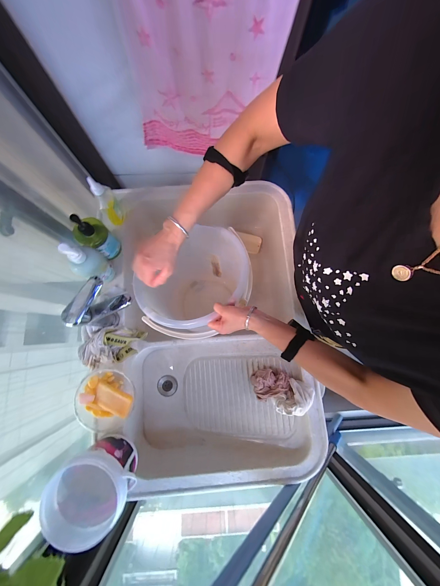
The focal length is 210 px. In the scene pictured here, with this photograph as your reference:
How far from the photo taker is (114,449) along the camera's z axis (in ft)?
1.566

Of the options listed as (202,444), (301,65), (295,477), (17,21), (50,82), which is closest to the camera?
(301,65)

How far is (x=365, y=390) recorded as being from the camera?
0.320m

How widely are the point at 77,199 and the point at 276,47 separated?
2.531 feet

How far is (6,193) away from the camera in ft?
1.636

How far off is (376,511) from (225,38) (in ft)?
3.518

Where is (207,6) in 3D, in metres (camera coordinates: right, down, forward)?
(-0.019, -0.441, 0.326)

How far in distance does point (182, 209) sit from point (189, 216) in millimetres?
17

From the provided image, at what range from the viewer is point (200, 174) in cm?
36.4

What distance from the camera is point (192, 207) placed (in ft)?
1.250

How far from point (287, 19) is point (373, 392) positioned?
2.000 feet

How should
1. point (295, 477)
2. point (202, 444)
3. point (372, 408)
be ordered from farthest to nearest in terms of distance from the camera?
point (202, 444) > point (295, 477) > point (372, 408)

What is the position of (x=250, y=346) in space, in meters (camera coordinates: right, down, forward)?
(0.094, 0.163, 0.643)

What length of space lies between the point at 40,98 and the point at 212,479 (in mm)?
971

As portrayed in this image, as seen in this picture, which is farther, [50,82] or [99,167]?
[99,167]

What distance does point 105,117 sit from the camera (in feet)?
1.728

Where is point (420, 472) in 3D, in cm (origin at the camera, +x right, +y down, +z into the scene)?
(78.0, 69.8, 82.7)

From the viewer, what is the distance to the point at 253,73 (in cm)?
41.6

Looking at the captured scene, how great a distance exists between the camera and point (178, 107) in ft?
1.537

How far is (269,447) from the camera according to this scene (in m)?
0.587

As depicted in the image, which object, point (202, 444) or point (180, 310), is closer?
point (202, 444)

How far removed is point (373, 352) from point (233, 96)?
21.70 inches

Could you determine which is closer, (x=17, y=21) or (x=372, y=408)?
(x=372, y=408)
